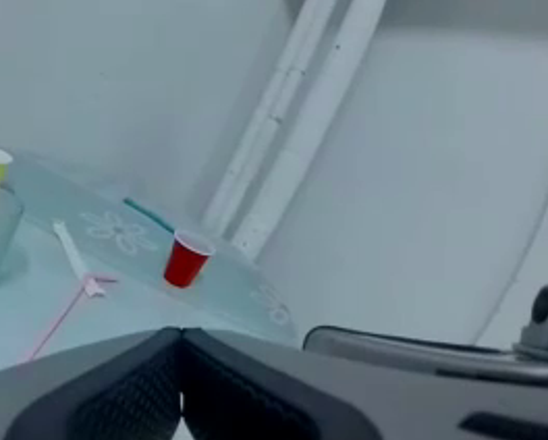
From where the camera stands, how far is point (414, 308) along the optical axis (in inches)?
30.27

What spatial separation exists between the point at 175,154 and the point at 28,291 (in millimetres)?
920

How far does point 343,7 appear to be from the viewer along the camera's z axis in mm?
840

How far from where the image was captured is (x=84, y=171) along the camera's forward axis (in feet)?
2.454

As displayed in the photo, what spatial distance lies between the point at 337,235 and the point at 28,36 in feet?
3.533

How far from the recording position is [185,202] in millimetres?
1257

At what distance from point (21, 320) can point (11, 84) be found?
0.805 m

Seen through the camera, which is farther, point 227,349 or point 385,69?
point 385,69

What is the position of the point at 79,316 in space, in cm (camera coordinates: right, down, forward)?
(-20.8, 11.6, 30.0)

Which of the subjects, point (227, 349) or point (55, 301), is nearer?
point (227, 349)

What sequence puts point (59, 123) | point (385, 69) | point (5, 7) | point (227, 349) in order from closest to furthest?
point (227, 349) < point (5, 7) < point (59, 123) < point (385, 69)

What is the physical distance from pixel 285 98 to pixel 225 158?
0.489 meters

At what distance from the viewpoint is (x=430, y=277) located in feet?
2.504

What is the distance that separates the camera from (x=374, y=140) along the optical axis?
927 mm

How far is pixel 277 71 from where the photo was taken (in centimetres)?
91.8

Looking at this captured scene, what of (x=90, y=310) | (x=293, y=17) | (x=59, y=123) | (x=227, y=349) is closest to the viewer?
(x=227, y=349)

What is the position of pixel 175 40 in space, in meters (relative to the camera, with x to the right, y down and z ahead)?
(-0.307, -0.615, 0.922)

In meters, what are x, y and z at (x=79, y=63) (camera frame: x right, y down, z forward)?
(-0.566, -0.480, 0.744)

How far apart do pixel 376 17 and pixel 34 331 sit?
3.283 feet

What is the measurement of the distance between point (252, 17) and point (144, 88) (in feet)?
1.731

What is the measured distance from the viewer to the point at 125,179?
1027mm

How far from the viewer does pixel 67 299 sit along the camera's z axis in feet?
1.009

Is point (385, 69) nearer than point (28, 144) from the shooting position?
No
